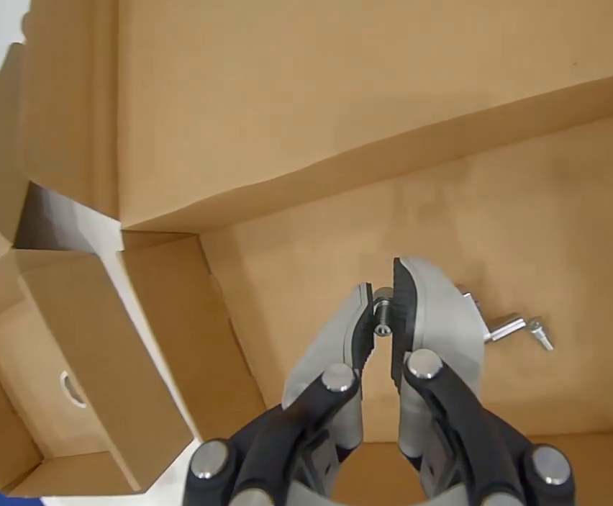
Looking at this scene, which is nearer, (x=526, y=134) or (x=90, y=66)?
(x=526, y=134)

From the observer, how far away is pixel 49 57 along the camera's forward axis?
0.221 metres

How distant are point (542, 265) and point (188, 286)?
0.244 meters

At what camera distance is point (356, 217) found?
23.2cm

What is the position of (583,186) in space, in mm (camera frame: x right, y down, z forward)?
(155, -39, 170)

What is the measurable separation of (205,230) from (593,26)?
25.7 centimetres

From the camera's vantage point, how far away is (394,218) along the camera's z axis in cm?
22.1

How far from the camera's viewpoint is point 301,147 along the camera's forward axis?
172 millimetres

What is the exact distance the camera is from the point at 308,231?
0.250 m

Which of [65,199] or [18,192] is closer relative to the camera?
[18,192]

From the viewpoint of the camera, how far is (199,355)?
0.264 meters

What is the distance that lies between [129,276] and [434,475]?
0.713 feet

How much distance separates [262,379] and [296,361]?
0.039 metres

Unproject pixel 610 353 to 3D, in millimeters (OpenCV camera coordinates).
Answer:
(188, 61, 176)

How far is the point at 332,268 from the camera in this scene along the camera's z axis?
247 millimetres

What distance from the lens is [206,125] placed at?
0.202m

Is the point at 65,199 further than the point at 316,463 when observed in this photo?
Yes

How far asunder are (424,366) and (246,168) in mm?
141

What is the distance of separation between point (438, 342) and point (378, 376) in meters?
0.174

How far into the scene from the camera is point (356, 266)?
239 mm

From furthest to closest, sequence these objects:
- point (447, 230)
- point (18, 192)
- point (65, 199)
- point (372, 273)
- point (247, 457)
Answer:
1. point (65, 199)
2. point (18, 192)
3. point (372, 273)
4. point (447, 230)
5. point (247, 457)

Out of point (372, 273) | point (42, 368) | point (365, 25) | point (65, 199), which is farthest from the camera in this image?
point (42, 368)

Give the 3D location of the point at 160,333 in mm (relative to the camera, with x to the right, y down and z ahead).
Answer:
(-95, 54, 243)
